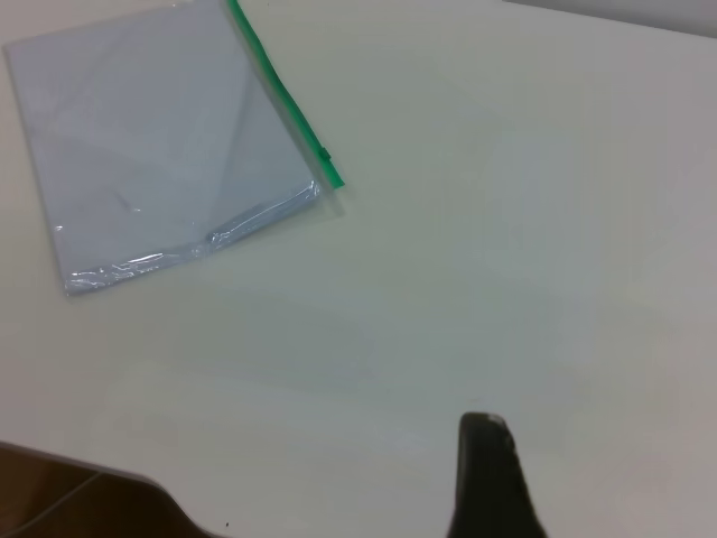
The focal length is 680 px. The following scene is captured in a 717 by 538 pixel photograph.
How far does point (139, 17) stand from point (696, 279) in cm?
57.7

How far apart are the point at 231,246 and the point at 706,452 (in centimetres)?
38.6

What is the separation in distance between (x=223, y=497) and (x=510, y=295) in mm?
263

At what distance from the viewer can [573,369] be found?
1.678 ft

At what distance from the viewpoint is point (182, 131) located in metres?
0.621

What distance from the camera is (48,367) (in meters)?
0.503

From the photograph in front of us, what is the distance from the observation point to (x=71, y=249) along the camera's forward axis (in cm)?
55.4

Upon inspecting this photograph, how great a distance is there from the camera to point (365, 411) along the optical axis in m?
0.491

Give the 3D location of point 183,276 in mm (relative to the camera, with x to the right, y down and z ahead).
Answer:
(-135, 1, 544)

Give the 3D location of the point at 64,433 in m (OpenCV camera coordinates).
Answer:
(-0.200, 0.110, 0.478)

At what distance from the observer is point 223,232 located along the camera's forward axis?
565 mm

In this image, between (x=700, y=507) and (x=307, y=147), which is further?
(x=307, y=147)

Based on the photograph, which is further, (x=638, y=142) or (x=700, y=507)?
(x=638, y=142)

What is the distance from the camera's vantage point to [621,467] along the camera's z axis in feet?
1.558

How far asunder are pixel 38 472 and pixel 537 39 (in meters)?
0.593

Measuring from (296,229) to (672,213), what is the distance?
0.321 m

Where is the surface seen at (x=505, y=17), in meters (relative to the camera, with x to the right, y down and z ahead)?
(0.159, -0.267, 0.712)

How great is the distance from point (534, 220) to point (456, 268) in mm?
85

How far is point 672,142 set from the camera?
628 millimetres

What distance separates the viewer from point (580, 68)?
0.675 metres
